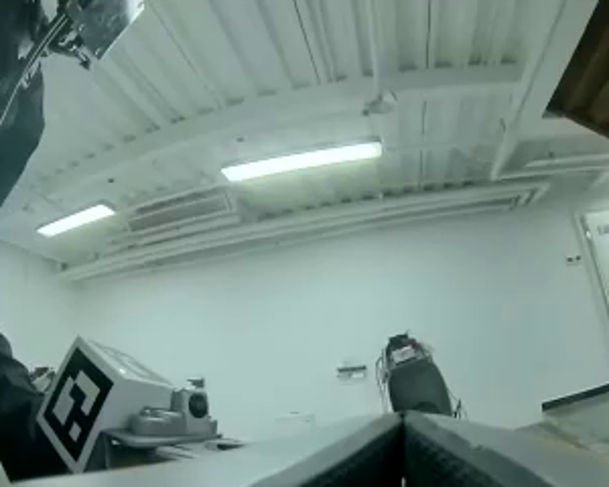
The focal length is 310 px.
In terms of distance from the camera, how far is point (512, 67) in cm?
172.1

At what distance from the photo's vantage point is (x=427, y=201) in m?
2.943

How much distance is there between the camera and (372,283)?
3.247 m

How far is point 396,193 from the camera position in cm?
332.5

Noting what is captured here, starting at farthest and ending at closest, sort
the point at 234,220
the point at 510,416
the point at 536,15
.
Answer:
the point at 234,220 > the point at 510,416 > the point at 536,15

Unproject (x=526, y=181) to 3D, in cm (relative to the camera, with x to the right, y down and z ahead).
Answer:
(222.3, -70.1, 259.0)

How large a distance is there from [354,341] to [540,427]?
2.039 meters

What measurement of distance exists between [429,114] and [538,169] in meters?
1.295

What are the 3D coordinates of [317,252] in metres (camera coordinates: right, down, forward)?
(0.146, 0.103, 3.572)

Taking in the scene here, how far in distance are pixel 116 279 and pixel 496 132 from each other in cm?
509.8

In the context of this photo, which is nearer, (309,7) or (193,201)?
(309,7)

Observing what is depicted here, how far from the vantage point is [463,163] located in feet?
9.347

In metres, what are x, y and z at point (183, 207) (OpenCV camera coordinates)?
(-1.219, -0.360, 3.199)

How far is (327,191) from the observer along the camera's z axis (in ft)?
11.091

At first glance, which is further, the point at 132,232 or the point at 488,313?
the point at 132,232

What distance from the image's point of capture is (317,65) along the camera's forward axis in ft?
6.492

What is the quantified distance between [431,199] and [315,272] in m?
1.502

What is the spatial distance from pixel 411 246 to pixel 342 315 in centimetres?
107.7

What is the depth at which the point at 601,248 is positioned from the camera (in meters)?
2.415

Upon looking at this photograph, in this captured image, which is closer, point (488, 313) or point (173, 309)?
point (488, 313)

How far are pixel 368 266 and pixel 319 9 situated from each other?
2451mm

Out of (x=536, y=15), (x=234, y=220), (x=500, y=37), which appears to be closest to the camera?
(x=536, y=15)

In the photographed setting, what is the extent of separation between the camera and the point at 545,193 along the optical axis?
2890 mm
